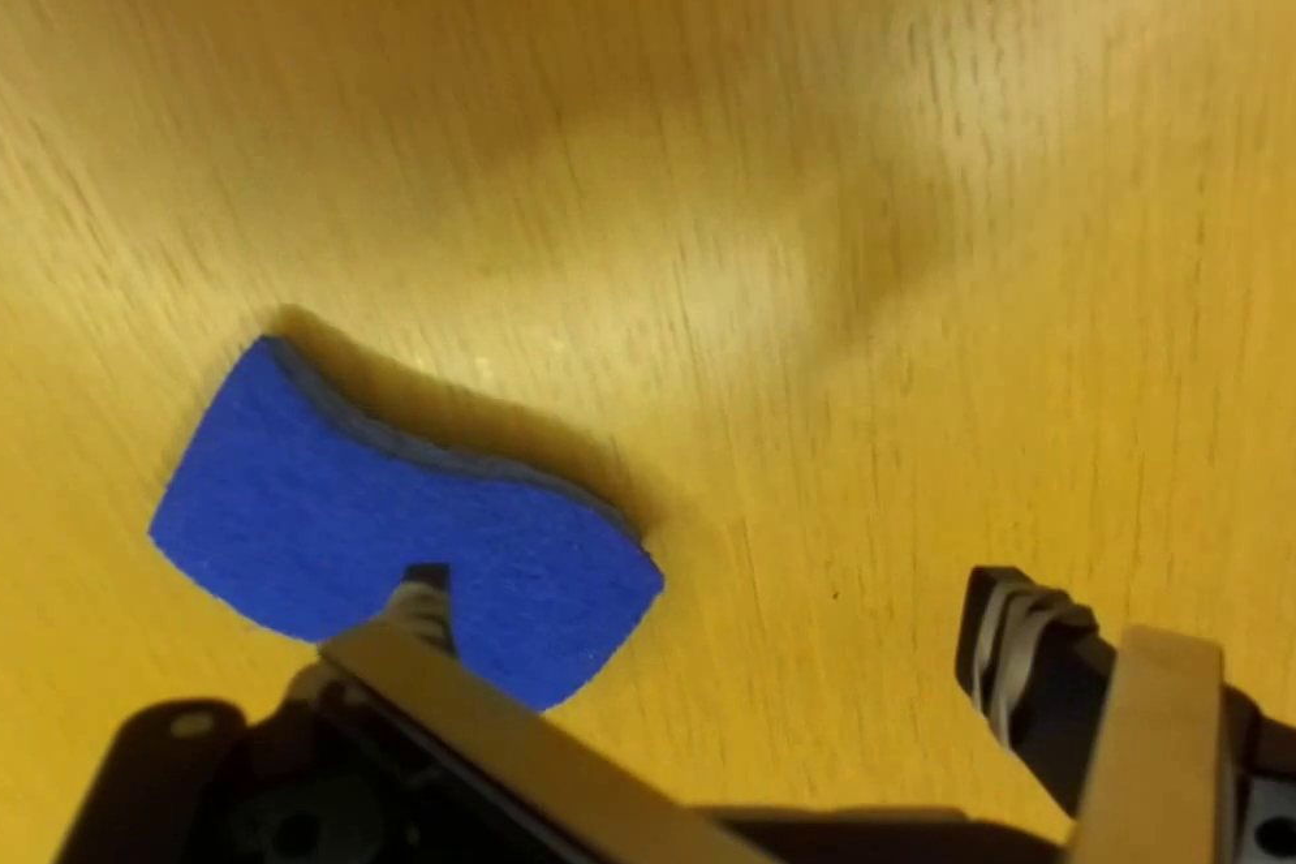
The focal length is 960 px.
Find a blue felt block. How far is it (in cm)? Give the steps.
Pixel: (313, 499)
Edges: (192, 441), (611, 653)
Span in pixels = sqrt((611 - 192)^2 + (653 - 441)^2) = 470 px
True span ≈ 11.1 cm
Depth = focal length * true span / span in pixels = 960 * 11.1 / 470 = 22.7 cm
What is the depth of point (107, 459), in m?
0.243
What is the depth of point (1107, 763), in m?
0.094
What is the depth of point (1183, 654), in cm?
11.8
